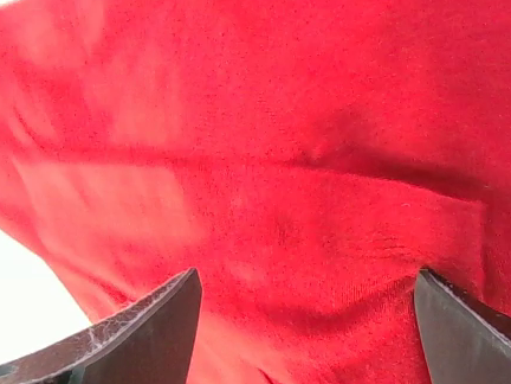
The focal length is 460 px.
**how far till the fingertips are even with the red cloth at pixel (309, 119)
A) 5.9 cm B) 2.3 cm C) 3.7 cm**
C)

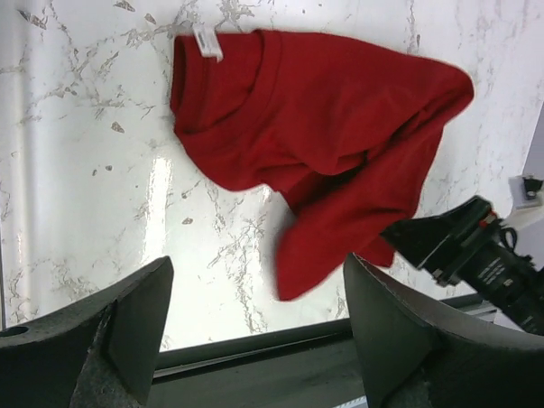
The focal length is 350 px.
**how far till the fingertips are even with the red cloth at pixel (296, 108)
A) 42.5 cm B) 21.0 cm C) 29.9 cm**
B)

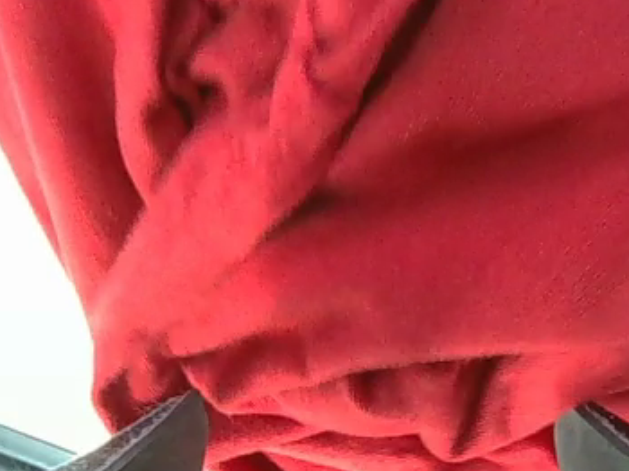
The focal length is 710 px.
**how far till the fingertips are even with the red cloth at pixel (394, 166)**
2.5 cm

